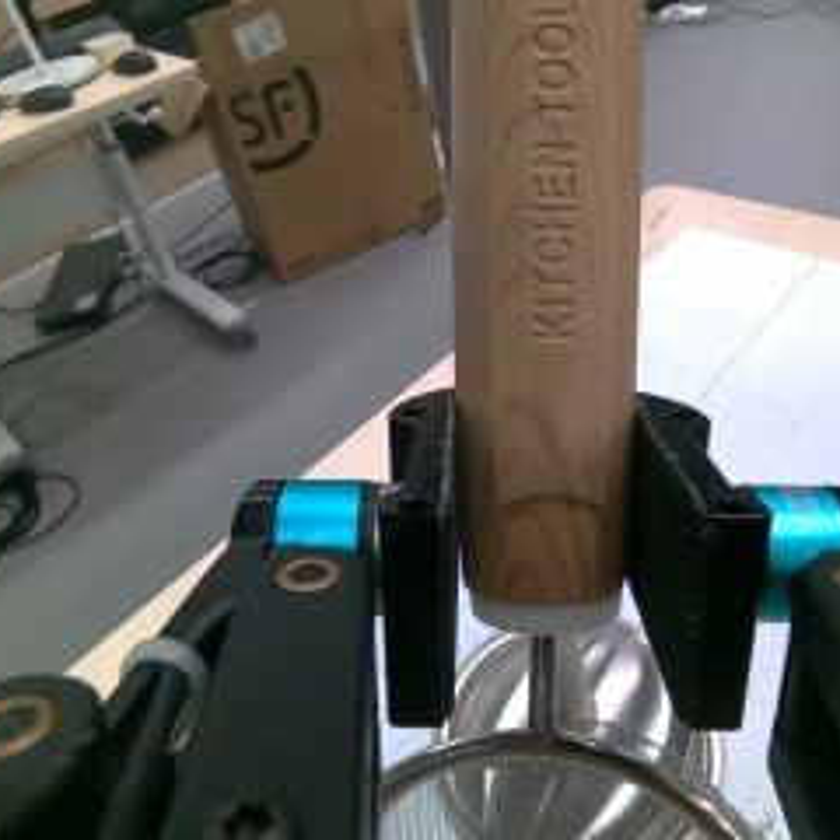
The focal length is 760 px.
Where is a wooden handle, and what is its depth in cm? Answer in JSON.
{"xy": [547, 113], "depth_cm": 9.0}
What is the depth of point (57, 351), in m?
1.903
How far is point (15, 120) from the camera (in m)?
1.319
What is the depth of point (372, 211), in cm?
201.6
